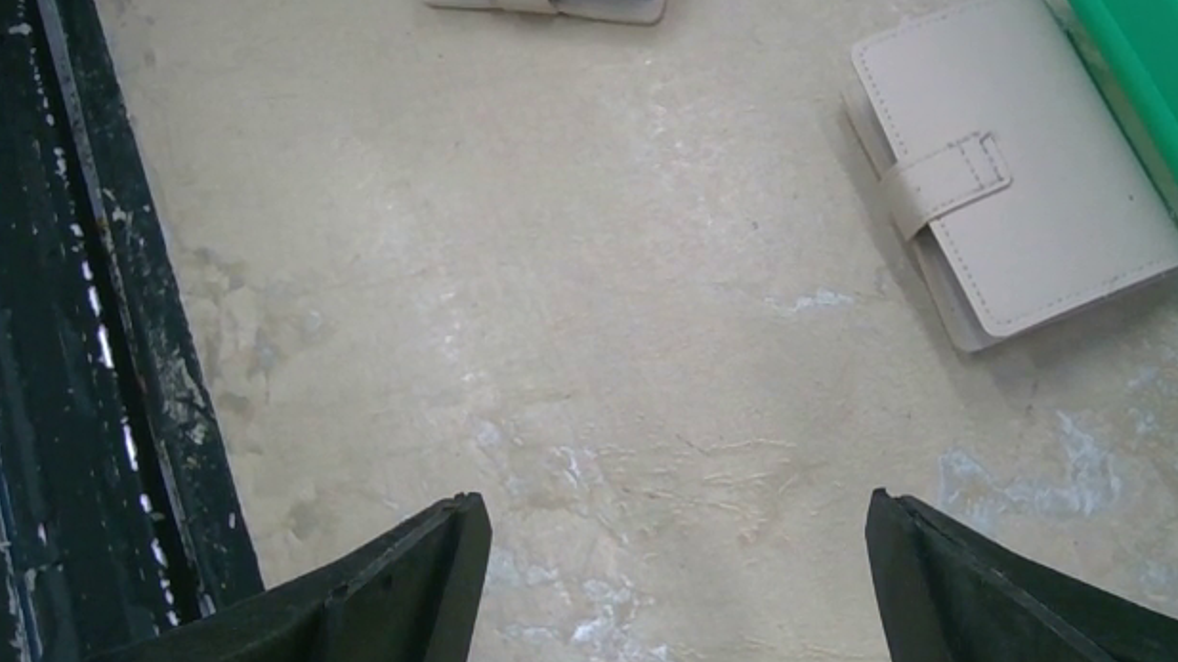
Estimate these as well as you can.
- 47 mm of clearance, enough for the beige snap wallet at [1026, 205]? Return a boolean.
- false
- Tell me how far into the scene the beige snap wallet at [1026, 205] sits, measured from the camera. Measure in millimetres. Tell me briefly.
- The depth is 249 mm.
